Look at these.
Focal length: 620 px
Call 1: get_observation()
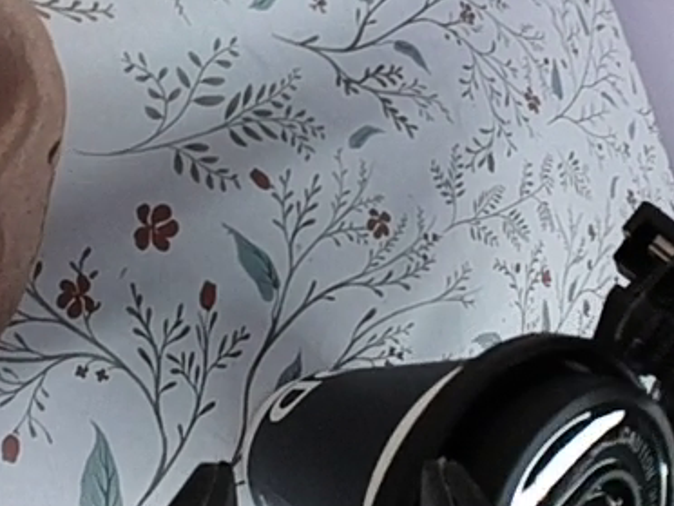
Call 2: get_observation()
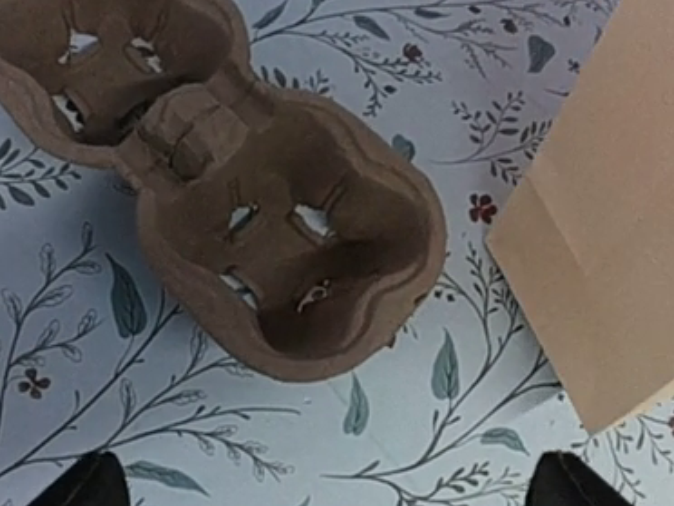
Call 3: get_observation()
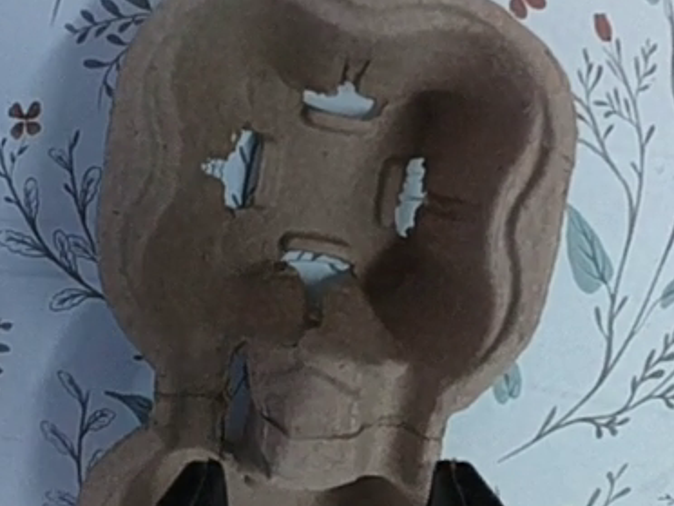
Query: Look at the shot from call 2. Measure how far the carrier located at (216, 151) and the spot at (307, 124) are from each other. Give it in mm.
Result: ~42 mm.
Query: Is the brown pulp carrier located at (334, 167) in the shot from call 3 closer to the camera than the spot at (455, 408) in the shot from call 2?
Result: Yes.
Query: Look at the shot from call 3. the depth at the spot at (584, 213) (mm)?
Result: ~183 mm.
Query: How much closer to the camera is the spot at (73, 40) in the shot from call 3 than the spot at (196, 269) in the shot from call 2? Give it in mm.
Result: 43 mm.
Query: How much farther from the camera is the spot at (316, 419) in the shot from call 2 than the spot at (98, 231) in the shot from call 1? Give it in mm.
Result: 67 mm.
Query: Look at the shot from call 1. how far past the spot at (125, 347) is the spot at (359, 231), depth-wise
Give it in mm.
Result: ~75 mm.
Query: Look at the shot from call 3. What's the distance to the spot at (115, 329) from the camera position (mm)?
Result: ~177 mm.
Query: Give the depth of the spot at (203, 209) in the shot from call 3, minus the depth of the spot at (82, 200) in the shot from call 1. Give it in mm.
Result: -26 mm.
